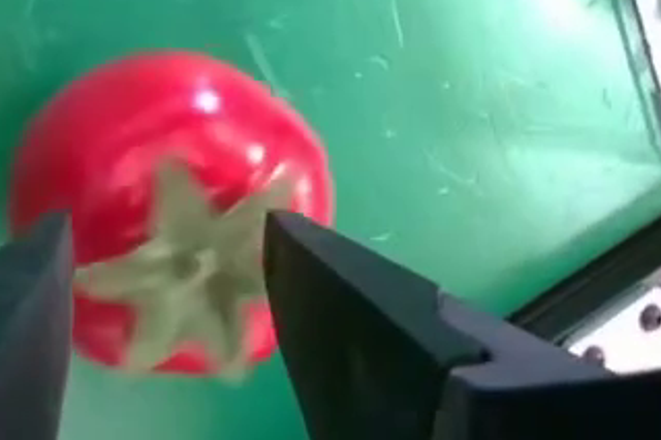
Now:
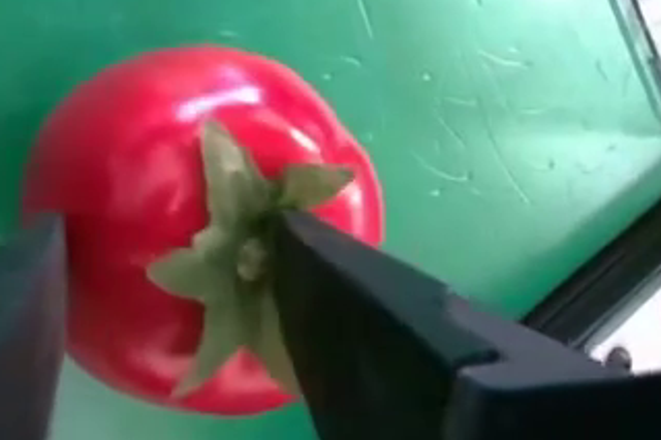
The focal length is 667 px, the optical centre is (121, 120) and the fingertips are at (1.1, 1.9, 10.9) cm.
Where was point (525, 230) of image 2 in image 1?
[521, 235]
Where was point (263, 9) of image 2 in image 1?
[309, 7]
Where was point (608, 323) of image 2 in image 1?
[585, 326]
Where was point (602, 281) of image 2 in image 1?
[584, 291]
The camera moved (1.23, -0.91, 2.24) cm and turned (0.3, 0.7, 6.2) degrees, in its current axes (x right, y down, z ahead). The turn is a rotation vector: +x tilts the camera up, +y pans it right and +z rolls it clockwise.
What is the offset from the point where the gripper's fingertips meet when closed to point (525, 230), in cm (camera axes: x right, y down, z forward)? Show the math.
In image 1: (521, 235)
Lens distortion: small
Corrected for the turn = (521, 235) rotated by (-0.3, -0.7, -6.2) degrees = (520, 195)
Shift in y = 195 − 230 = -35 px
Pixels from centre = 195 − 120 = 75 px
Depth = (focal length × move down − pixels from centre × move ahead) ÷ shift = (667 × (-0.91) − 75 × 2.24) ÷ (-35) = (-606.97 − 168) ÷ (-35) = -774.97 ÷ (-35) = 22.1 cm
Right of the camera = (x − centre x) × depth ÷ focal length = (525 − 121) × 22.1 ÷ 667 = 13.4 cm
Down from the camera = (y − centre y) × depth ÷ focal length = (230 − 120) × 22.1 ÷ 667 = 3.6 cm
Offset = (right, down, depth) − fingertips = (13.4, 3.6, 22.1) − (1.1, 1.9, 10.9) = (12.3, 1.7, 11.2) cm
Between the fingers? no
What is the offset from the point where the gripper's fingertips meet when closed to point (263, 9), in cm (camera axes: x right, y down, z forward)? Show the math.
In image 1: (309, 7)
Lens distortion: small
Corrected for the turn = (309, 7) rotated by (-0.3, -0.7, -6.2) degrees = (287, -8)
Shift in x = 287 − 263 = 24 px
Pixels from centre = 287 − 121 = 166 px
Depth = (focal length × move right − pixels from centre × move ahead) ÷ shift = (667 × 1.23 − 166 × 2.24) ÷ 24 = (820.41 − 371.84) ÷ 24 = 448.57 ÷ 24 = 18.7 cm
Right of the camera = (x − centre x) × depth ÷ focal length = (263 − 121) × 18.7 ÷ 667 = 4.0 cm
Down from the camera = (y − centre y) × depth ÷ focal length = (9 − 120) × 18.7 ÷ 667 = -3.1 cm
Offset = (right, down, depth) − fingertips = (4.0, -3.1, 18.7) − (1.1, 1.9, 10.9) = (2.9, -5.0, 7.8) cm
Between the fingers? no
